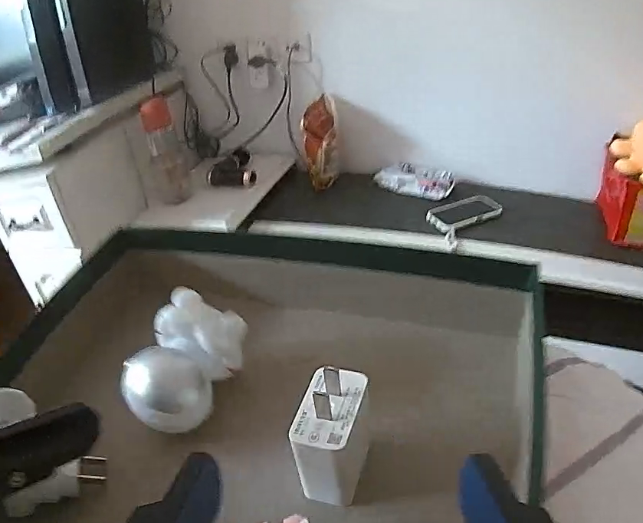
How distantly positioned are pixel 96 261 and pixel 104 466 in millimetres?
142

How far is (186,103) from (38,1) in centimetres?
53.0

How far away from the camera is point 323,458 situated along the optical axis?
16.9 centimetres

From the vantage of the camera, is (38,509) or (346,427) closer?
(346,427)

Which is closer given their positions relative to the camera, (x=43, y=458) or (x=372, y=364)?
(x=43, y=458)

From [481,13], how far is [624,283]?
653mm

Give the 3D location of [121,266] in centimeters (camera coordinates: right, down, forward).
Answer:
(-14.2, 0.0, 31.7)

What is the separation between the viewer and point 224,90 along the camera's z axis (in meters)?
1.203

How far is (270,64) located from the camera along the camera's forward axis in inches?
44.64

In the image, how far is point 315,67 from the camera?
1115 millimetres

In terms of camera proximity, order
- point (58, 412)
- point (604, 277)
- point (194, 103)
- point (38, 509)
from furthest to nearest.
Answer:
1. point (194, 103)
2. point (604, 277)
3. point (38, 509)
4. point (58, 412)

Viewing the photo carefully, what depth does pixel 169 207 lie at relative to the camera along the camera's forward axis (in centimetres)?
111.6

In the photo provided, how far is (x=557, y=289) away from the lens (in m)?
0.829

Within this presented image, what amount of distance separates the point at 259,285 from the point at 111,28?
3.271ft

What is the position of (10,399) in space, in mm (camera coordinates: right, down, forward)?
(-159, 63, 195)

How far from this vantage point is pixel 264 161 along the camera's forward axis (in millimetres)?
1243

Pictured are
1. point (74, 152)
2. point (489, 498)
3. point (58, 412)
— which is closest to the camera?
point (489, 498)

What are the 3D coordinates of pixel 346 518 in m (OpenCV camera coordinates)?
(0.010, 0.111, 0.184)

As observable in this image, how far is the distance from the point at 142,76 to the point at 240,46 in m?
0.259

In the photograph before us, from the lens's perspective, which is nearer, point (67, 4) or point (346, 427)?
point (346, 427)

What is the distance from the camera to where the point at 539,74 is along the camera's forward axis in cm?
95.1

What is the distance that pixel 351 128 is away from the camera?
118.0cm

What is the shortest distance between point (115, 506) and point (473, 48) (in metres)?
1.087
